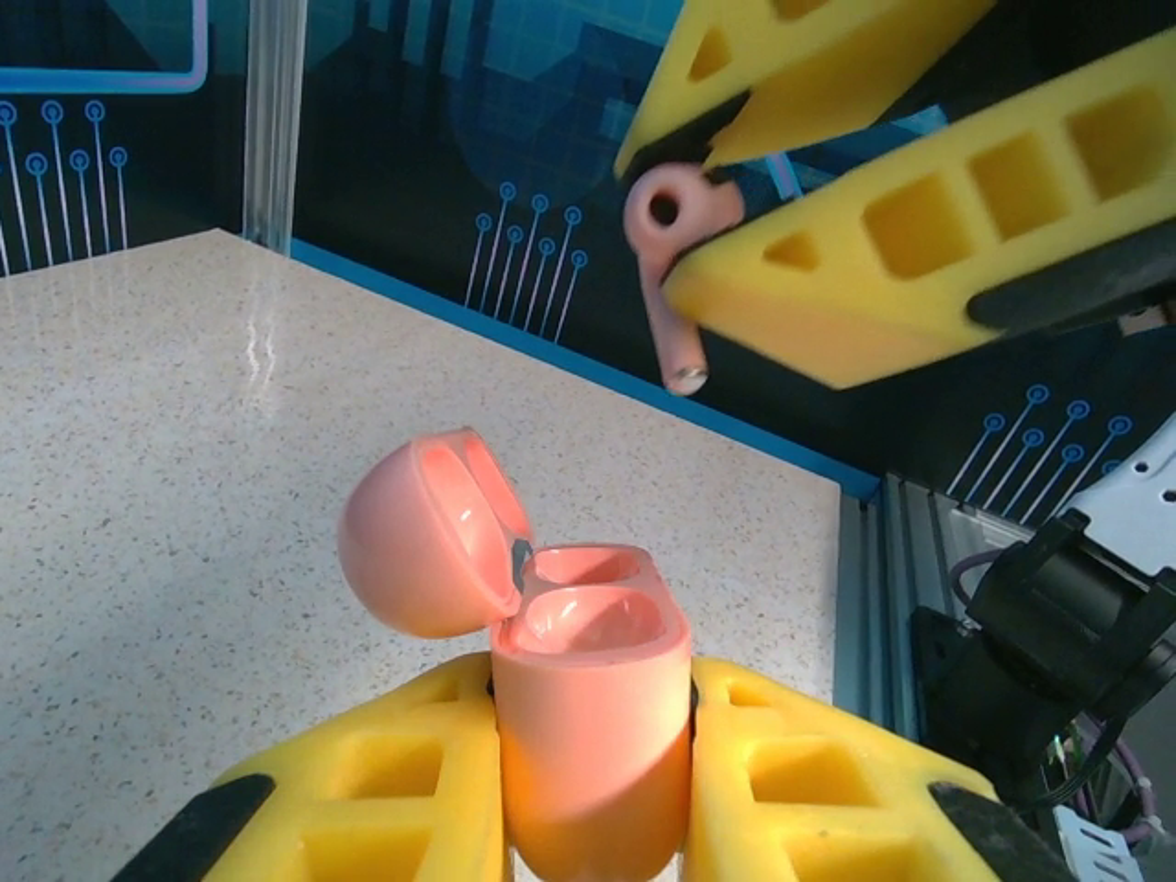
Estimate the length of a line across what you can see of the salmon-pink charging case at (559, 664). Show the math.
Physical size ≈ 4.8 cm
Edge pixels: (417, 439), (675, 847)
Apparent size = √((675 - 417)² + (847 - 439)²) = 483 px
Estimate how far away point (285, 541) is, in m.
0.420
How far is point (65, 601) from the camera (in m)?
0.346
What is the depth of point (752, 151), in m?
0.109
